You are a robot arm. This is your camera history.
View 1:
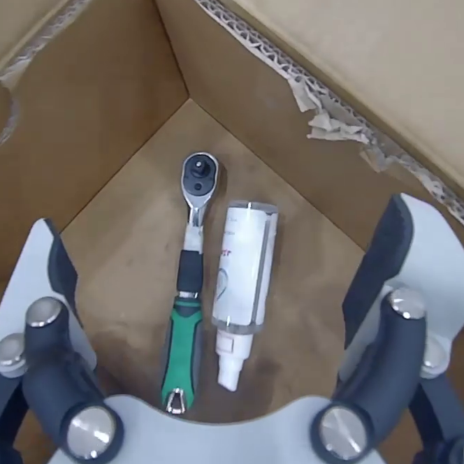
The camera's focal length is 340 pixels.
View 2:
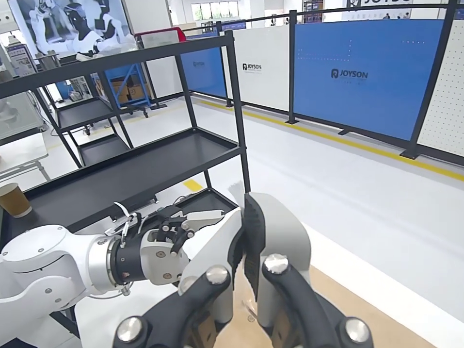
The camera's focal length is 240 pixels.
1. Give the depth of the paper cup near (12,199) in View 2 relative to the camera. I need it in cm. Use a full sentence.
The estimated depth of the paper cup near (12,199) in View 2 from the camera is 60.8 centimeters.
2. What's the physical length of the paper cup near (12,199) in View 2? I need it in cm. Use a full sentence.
The overall length of the paper cup near (12,199) in View 2 works out to 9.6 centimeters.
